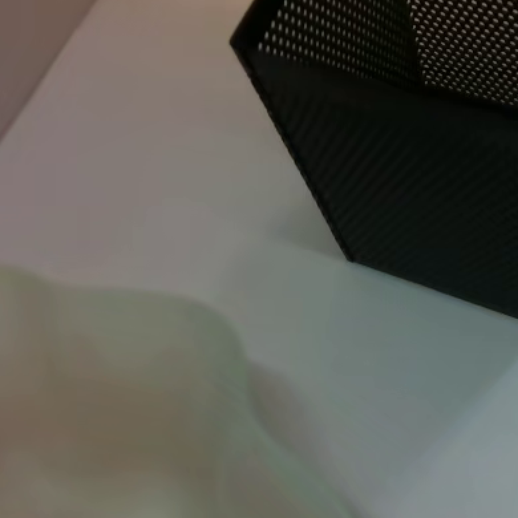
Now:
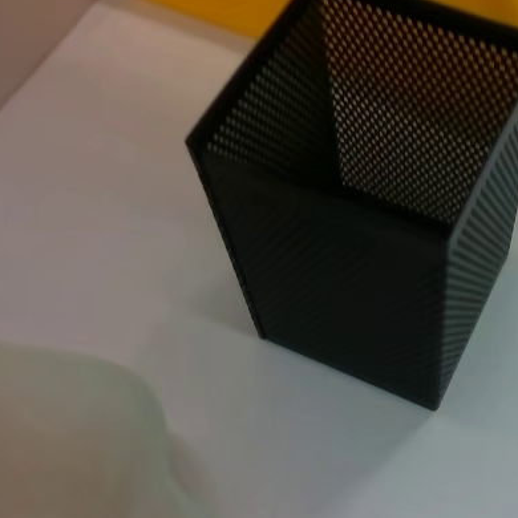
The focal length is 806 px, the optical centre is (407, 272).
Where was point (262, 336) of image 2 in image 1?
[350, 259]
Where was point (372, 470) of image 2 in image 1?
[479, 395]
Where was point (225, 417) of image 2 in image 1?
[319, 346]
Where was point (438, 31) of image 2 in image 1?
out of view
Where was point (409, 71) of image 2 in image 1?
out of view
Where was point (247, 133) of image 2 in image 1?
[305, 29]
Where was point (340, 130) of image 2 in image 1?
[417, 21]
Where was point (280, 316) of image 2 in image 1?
[366, 235]
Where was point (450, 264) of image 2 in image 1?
out of view
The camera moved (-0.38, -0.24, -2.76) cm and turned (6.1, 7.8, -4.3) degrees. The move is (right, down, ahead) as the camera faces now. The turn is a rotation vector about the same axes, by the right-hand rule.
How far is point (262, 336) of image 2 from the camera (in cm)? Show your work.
In image 1: (350, 259)
Lens distortion: small
Without the rotation = (350, 259) rotated by (-6.1, -7.8, 4.3) degrees = (235, 337)
Shift in x = 235 - 262 = -27 px
Pixels from centre = 235 - 407 = -172 px
Depth = (focal length · move right - pixels from centre · move ahead) / shift = (806 · (-0.38) - (-172) · (-2.76)) / (-27) = (-306.28 - 474.72) / (-27) = -781 / (-27) = 28.9 cm
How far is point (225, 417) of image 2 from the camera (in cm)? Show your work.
In image 1: (319, 346)
Lens distortion: small
Without the rotation = (319, 346) rotated by (-6.1, -7.8, 4.3) degrees = (194, 425)
Shift in x = 194 - 225 = -31 px
Pixels from centre = 194 - 407 = -213 px
Depth = (focal length · move right - pixels from centre · move ahead) / shift = (806 · (-0.38) - (-213) · (-2.76)) / (-31) = (-306.28 - 587.88) / (-31) = -894.16 / (-31) = 28.8 cm
